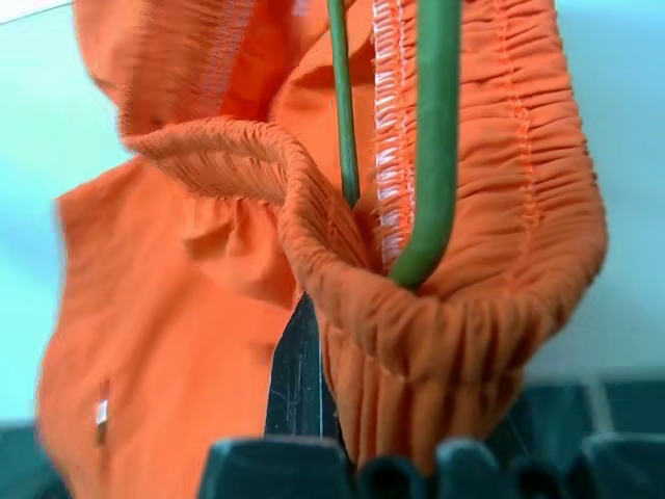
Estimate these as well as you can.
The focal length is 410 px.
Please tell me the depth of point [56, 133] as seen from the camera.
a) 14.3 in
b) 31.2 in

a

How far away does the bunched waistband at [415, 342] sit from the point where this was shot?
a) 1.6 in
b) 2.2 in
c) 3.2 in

c

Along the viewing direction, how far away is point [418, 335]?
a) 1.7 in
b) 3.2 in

b

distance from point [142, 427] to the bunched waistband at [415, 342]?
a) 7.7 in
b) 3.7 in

a

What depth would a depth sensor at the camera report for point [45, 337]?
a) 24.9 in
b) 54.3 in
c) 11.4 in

c

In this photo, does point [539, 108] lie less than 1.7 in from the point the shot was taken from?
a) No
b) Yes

a

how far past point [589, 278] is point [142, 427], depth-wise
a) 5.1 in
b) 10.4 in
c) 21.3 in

a

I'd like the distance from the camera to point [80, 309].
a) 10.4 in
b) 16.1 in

a

